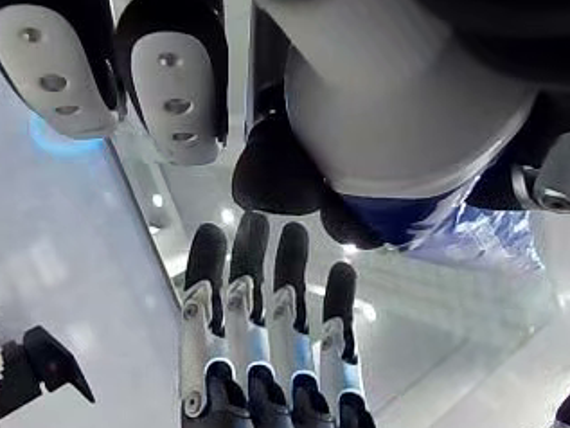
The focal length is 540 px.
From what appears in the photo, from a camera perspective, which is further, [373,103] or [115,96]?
[115,96]

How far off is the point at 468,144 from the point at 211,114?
0.06 m

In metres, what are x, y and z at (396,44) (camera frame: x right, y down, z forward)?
(0.013, -0.021, 0.064)

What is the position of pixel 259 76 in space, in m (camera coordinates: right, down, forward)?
(-0.006, -0.031, 0.118)

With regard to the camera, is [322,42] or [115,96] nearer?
[322,42]

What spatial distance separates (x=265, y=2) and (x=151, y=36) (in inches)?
1.32

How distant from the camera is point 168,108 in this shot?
0.358 feet

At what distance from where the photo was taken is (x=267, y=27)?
11.2cm

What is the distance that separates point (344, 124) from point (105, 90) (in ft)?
0.18

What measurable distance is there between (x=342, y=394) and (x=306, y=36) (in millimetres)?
156

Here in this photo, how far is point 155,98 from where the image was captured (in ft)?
0.35

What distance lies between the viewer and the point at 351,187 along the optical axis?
90 mm

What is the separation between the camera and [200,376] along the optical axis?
6.82 inches

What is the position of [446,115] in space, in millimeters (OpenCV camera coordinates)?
(22, -13, 72)

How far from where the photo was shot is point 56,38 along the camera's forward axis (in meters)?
0.09

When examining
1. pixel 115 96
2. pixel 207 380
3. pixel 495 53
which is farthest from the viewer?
pixel 207 380

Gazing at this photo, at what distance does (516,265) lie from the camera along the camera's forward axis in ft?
0.43

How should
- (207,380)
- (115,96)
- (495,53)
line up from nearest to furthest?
(495,53) → (115,96) → (207,380)

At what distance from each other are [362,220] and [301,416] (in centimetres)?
10.1

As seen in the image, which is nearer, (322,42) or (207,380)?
(322,42)

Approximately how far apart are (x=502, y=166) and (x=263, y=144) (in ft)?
0.16

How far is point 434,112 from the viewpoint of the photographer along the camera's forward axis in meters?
0.07

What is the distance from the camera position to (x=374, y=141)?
0.261ft
